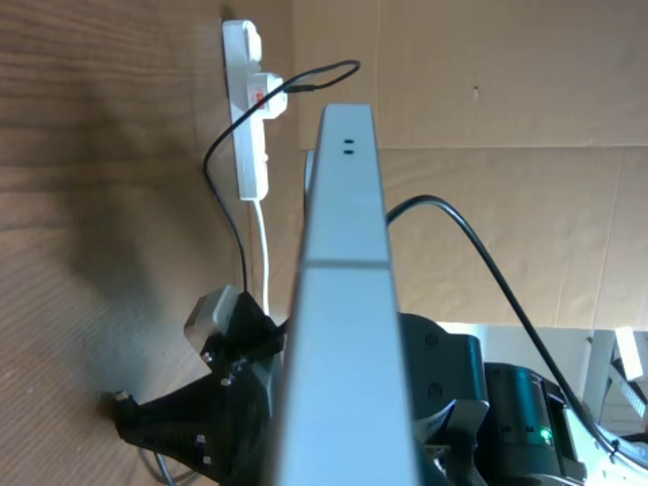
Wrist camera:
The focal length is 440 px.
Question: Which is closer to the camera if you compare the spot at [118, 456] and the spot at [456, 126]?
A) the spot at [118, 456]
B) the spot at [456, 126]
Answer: A)

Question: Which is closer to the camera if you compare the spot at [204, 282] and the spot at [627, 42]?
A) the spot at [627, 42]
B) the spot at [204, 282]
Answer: B)

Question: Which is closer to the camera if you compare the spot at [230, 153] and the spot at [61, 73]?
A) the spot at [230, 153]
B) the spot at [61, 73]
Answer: B)

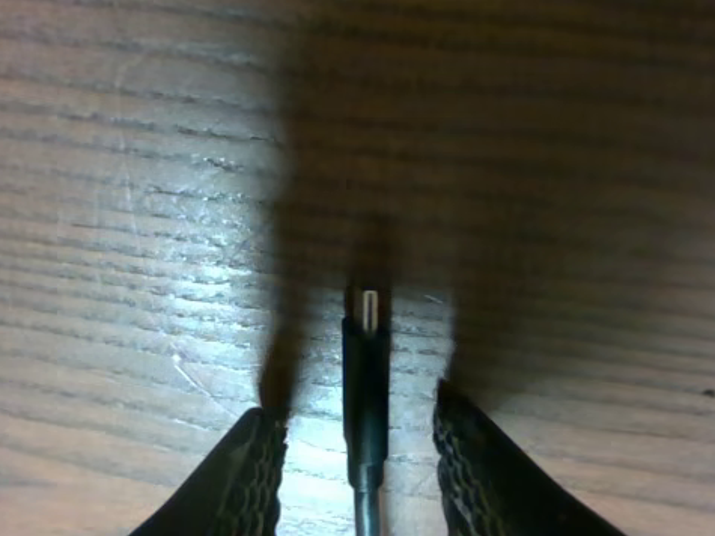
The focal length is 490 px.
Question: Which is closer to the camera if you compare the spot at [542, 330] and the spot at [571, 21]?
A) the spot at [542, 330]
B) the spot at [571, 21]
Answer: B)

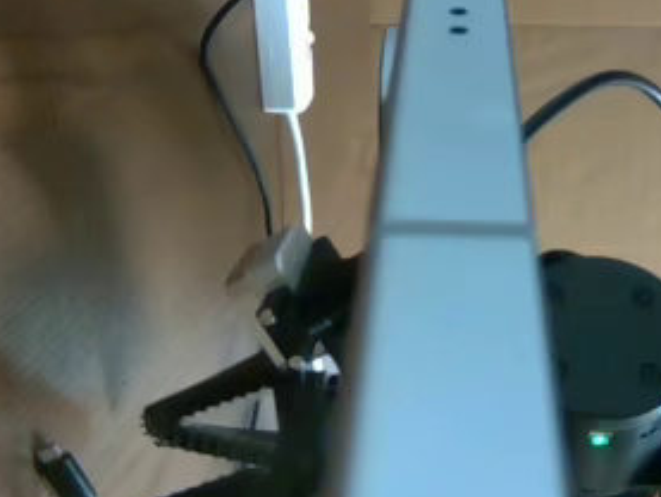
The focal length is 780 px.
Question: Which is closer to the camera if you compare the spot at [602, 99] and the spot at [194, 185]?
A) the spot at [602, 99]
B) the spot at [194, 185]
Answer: B)

